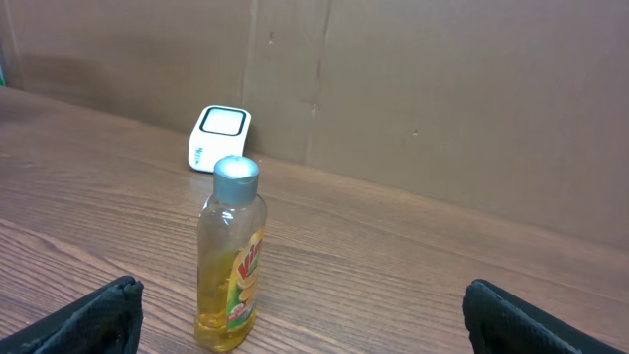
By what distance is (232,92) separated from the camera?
646 mm

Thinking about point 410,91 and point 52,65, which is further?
point 52,65

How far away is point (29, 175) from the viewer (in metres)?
0.453

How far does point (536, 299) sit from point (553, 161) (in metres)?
0.261

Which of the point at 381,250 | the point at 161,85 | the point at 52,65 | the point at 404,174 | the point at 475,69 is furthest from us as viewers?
the point at 52,65

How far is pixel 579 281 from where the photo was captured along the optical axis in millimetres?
456

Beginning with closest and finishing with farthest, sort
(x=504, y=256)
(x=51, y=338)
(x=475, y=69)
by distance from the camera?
1. (x=51, y=338)
2. (x=504, y=256)
3. (x=475, y=69)

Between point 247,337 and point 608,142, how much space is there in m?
0.610

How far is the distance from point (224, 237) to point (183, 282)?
0.481 ft

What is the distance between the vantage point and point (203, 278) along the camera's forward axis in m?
0.238

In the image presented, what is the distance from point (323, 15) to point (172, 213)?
0.404 m

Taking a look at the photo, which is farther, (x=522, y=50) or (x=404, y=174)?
(x=404, y=174)

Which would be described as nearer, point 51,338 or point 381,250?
point 51,338

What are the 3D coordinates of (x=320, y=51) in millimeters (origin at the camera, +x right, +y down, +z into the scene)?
(11, -224, 572)

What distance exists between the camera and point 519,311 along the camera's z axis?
72 mm

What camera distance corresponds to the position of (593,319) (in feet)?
1.277

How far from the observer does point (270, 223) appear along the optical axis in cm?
45.1

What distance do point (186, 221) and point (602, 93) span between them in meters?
0.641

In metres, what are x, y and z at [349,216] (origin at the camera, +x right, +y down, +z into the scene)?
(0.055, 0.062, 0.505)

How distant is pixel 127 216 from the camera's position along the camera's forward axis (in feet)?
1.341

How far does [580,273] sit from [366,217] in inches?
12.69

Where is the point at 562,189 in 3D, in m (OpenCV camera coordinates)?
(0.429, 0.022, 0.558)

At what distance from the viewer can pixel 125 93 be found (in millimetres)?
720
